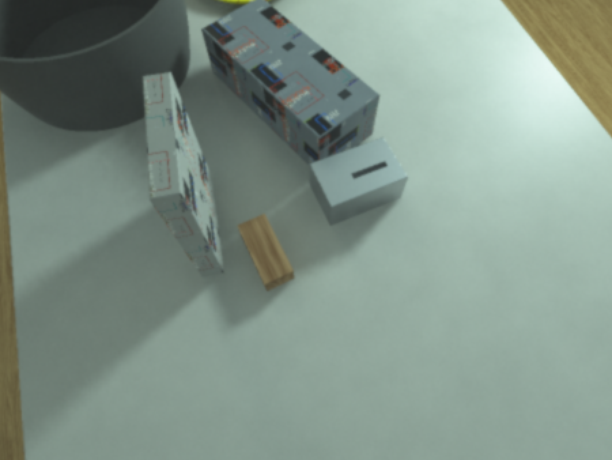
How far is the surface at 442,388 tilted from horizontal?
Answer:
0 degrees.
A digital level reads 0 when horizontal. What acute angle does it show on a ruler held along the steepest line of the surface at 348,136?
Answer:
90 degrees.
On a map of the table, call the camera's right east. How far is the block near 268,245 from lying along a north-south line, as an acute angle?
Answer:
24 degrees.
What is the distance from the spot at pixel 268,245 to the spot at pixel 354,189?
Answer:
8 centimetres.
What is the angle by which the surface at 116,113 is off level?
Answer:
79 degrees.
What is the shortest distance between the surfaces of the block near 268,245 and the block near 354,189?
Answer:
4 centimetres.
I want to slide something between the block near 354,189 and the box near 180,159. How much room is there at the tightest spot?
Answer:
8 centimetres.
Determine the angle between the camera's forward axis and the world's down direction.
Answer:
25 degrees.
